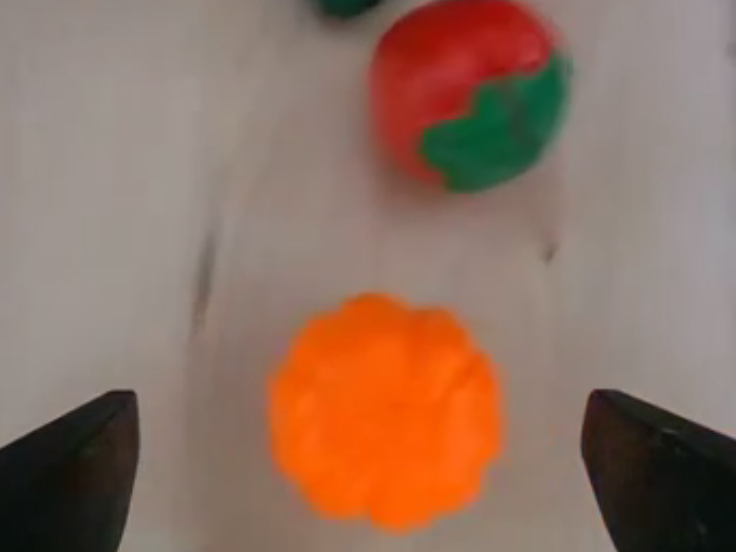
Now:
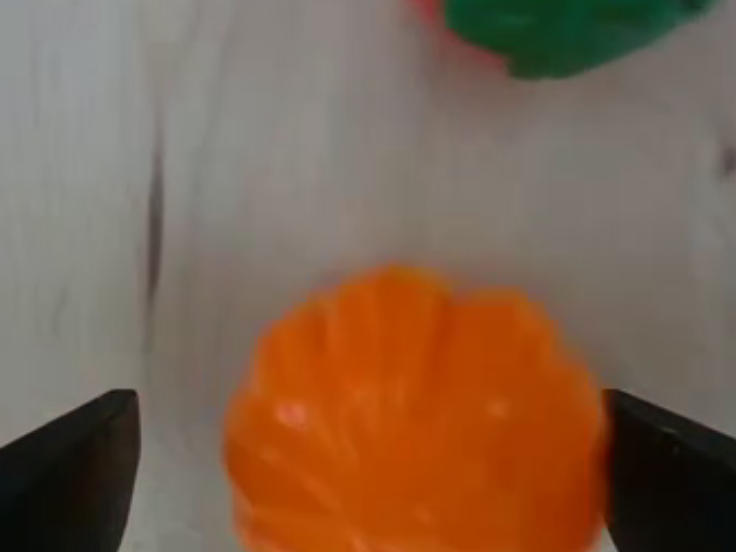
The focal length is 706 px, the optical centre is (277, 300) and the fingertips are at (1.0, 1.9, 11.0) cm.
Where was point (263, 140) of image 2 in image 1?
[283, 222]
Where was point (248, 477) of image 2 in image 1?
[296, 410]
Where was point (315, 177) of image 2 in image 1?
[314, 247]
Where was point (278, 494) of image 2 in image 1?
[313, 423]
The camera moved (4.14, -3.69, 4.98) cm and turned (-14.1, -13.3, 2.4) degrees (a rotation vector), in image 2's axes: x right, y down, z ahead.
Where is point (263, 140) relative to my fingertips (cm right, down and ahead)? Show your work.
Match in image 1: (283, 222)
Lens distortion: small
Corrected for the turn = (283, 222) rotated by (14.1, 13.3, -2.4) degrees = (449, 27)
Shift in x = 449 - 263 = 186 px
Pixels from centre = 449 - 277 = 172 px
Depth = (focal length · move right - pixels from centre · move ahead) / shift = (706 · 4.14 - 172 · 4.98) / 186 = (2922.84 - 856.56) / 186 = 2066.28 / 186 = 11.1 cm
Right of the camera = (x - centre x) · depth / focal length = (263 - 277) · 11.1 / 706 = -0.2 cm
Down from the camera = (y - centre y) · depth / focal length = (140 - 300) · 11.1 / 706 = -2.5 cm
Offset = (right, down, depth) - fingertips = (-0.2, -2.5, 11.1) - (1.0, 1.9, 11.0) = (-1.2, -4.4, 0.1) cm
Is that point where the fingertips would close? no
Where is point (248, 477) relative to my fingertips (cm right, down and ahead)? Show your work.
Match in image 1: (296, 410)
Lens distortion: small
Corrected for the turn = (296, 410) rotated by (14.1, 13.3, -2.4) degrees = (465, 231)
Shift in y = 231 - 477 = -246 px
Pixels from centre = 231 - 300 = -69 px
Depth = (focal length · move down - pixels from centre · move ahead) / shift = (706 · (-3.69) - (-69) · 4.98) / (-246) = (-2605.14 - (-343.62)) / (-246) = -2261.52 / (-246) = 9.2 cm
Right of the camera = (x - centre x) · depth / focal length = (248 - 277) · 9.2 / 706 = -0.4 cm
Down from the camera = (y - centre y) · depth / focal length = (477 - 300) · 9.2 / 706 = 2.3 cm
Offset = (right, down, depth) - fingertips = (-0.4, 2.3, 9.2) - (1.0, 1.9, 11.0) = (-1.4, 0.4, -1.8) cm
Is that point where the fingertips would close? yes
